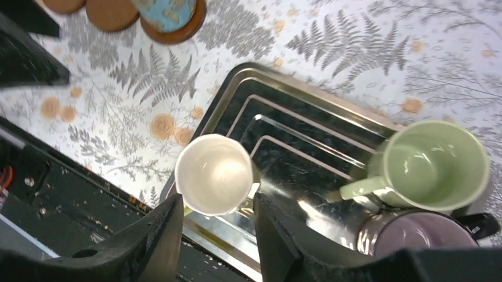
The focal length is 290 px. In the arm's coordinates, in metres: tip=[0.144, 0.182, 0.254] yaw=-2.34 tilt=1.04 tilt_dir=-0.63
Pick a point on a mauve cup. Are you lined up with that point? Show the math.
Mauve cup: pixel (412, 232)
Where the gripper would land if lowered vertically: (264, 206)
Gap right in the image ≈ 0.151 m
Gap up in the image ≈ -0.028 m
Image right, in the arm's axes = (cos(yaw), sin(yaw)) = (cos(-2.34), sin(-2.34)) = (-0.696, -0.718)
Image up, in the arm's axes = (-sin(yaw), cos(yaw)) = (0.718, -0.696)
Move = gap right * image right + gap up * image up = 0.151 * (-0.696, -0.718) + (-0.028) * (0.718, -0.696) = (-0.125, -0.089) m
New position = tip + move = (0.144, 0.182) + (-0.125, -0.089) = (0.019, 0.093) m
Distance to move = sqrt((-0.125)^2 + (-0.089)^2) = 0.153 m
Lined up (within 0.02 m)? 0.153 >= 0.02, so no
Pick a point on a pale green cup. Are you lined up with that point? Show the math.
Pale green cup: pixel (433, 165)
Where the gripper would land if lowered vertically: (264, 206)
Gap right in the image ≈ 0.201 m
Gap up in the image ≈ 0.046 m
Image right, in the arm's axes = (cos(yaw), sin(yaw)) = (cos(-2.34), sin(-2.34)) = (-0.696, -0.718)
Image up, in the arm's axes = (-sin(yaw), cos(yaw)) = (0.718, -0.696)
Move = gap right * image right + gap up * image up = 0.201 * (-0.696, -0.718) + 0.046 * (0.718, -0.696) = (-0.107, -0.176) m
New position = tip + move = (0.144, 0.182) + (-0.107, -0.176) = (0.037, 0.006) m
Distance to move = sqrt((-0.107)^2 + (-0.176)^2) = 0.206 m
Lined up (within 0.02 m)? 0.206 >= 0.02, so no
